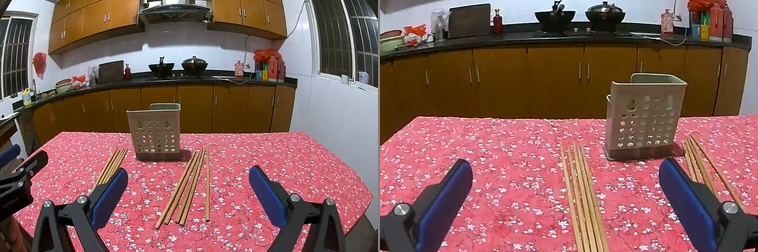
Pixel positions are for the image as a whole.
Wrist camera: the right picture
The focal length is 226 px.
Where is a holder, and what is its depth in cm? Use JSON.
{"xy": [645, 116], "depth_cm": 36.2}
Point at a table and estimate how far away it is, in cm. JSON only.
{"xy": [501, 153], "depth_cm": 41.1}
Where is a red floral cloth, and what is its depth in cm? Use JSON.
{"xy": [512, 227], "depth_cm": 24.5}
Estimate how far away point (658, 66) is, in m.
1.545
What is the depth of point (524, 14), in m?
1.919
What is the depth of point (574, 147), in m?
0.430
